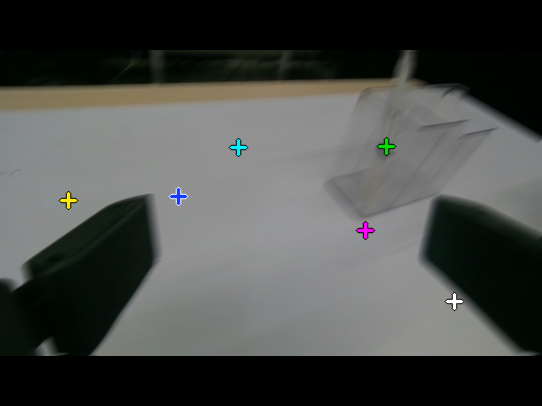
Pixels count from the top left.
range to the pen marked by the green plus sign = 22 centimeters.
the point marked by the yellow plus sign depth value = 22 centimeters.
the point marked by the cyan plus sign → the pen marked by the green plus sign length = 16 centimeters.
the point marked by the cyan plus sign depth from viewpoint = 31 centimeters.
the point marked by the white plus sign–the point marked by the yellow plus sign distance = 32 centimeters.
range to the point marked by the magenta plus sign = 26 centimeters.
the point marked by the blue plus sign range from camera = 25 centimeters.
